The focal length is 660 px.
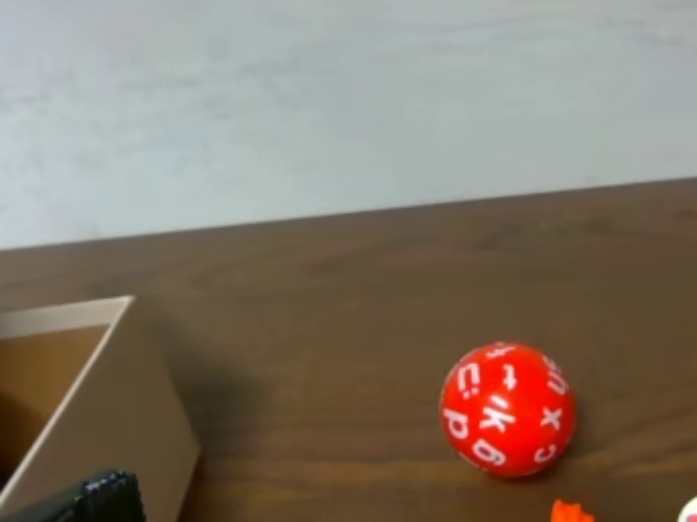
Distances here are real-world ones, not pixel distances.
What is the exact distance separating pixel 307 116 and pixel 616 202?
279 mm

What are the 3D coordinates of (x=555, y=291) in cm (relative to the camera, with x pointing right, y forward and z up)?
(14.4, 44.2, -2.1)

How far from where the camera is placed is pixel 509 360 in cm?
28.5

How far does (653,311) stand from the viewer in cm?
39.7

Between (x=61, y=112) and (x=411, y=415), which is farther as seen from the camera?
(x=61, y=112)

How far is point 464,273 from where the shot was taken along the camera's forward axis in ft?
1.61

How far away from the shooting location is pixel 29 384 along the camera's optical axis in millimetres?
349

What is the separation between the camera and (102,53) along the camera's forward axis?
0.60 metres

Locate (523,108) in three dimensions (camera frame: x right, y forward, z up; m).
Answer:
(0.151, 0.560, 0.132)

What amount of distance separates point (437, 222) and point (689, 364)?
0.27 m

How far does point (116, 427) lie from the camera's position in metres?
0.29

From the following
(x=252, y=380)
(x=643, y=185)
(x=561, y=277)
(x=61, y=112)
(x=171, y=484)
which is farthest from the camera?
(x=61, y=112)

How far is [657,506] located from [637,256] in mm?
232

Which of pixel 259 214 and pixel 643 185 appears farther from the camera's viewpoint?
pixel 259 214

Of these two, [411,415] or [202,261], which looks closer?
[411,415]

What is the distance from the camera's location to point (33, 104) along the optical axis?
0.63m

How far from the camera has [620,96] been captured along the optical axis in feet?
1.77

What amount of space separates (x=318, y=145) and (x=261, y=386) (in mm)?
263

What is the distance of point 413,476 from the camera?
1.063 ft

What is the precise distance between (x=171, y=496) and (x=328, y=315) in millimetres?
181

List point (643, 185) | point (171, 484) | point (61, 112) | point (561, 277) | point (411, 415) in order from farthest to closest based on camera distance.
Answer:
point (61, 112) > point (643, 185) > point (561, 277) > point (411, 415) > point (171, 484)

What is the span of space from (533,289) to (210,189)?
33.2cm

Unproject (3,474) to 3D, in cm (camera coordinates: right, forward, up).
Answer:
(-18.6, 38.3, -11.7)
